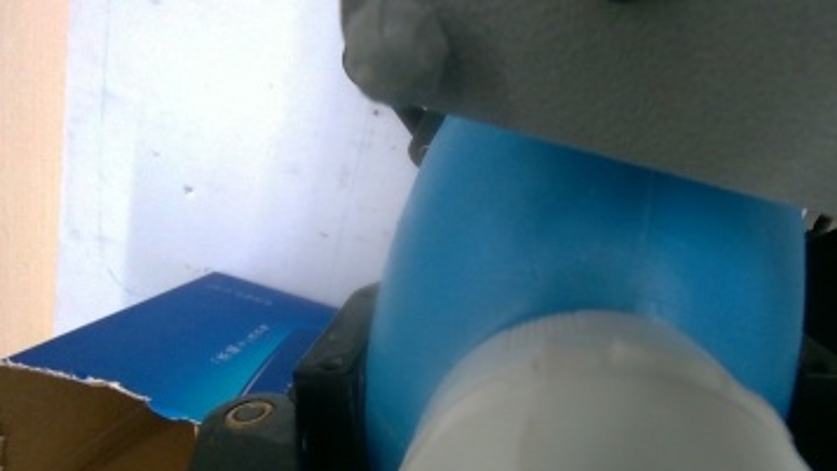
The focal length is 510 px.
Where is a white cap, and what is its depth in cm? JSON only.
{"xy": [599, 451], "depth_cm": 5.7}
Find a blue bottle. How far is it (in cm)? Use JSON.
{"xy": [547, 230], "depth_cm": 7.7}
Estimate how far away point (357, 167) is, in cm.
35.0
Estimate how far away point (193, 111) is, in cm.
34.5
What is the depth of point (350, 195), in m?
0.36
